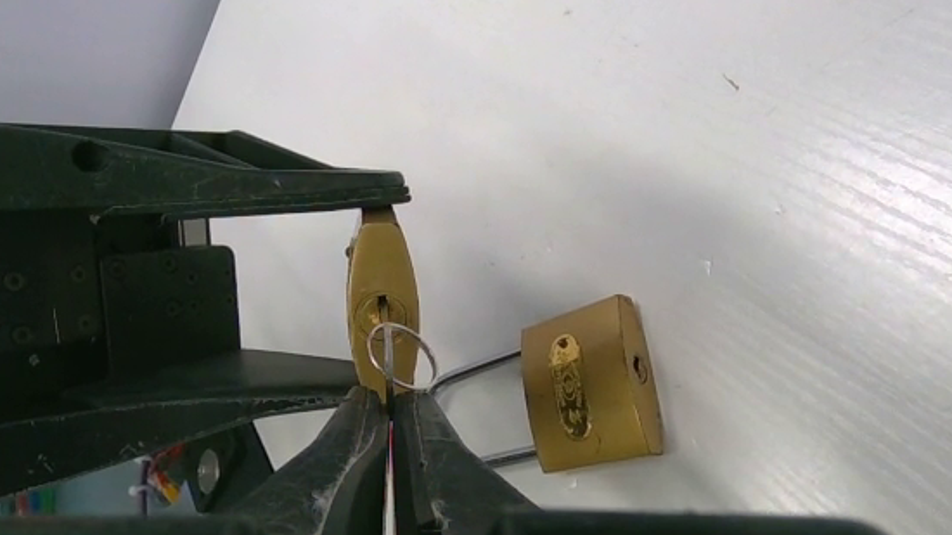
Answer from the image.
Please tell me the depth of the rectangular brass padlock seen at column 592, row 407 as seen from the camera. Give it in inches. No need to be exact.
~9 in
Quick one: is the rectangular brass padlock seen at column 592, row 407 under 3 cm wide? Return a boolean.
False
